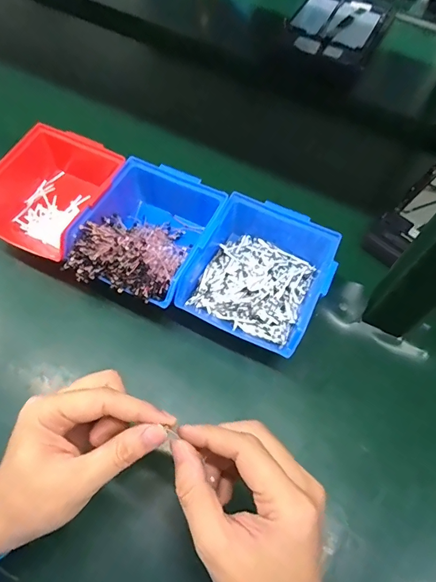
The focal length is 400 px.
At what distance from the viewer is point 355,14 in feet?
2.334

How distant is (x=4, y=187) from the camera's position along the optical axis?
430 mm

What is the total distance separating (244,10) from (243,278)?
1077 mm

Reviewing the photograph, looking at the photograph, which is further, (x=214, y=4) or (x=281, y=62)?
(x=214, y=4)

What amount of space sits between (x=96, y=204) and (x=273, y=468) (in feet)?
0.982

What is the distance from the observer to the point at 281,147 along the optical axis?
787 millimetres

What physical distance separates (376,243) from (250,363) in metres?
0.210

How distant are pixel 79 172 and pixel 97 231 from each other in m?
0.170

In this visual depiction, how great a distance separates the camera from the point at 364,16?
0.712 meters

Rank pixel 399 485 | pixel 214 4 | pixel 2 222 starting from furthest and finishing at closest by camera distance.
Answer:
pixel 214 4 → pixel 2 222 → pixel 399 485

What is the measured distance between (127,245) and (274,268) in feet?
0.516

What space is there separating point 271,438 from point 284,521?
5.1 cm

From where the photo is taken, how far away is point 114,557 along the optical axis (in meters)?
0.318

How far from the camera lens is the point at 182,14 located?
1.061 metres

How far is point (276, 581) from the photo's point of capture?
212 millimetres

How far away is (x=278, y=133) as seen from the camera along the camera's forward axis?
784 millimetres

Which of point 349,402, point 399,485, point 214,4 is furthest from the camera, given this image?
point 214,4

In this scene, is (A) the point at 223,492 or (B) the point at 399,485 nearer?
(A) the point at 223,492

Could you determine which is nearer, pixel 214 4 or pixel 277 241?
pixel 277 241

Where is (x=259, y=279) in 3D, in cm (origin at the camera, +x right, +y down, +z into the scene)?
(4.3, -1.2, 41.8)

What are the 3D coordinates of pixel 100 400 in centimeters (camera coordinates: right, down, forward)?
(-7.4, 6.9, 24.9)

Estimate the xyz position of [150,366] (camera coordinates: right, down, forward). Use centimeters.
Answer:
(-6.9, 7.7, 40.3)

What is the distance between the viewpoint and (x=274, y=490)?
22.1 cm
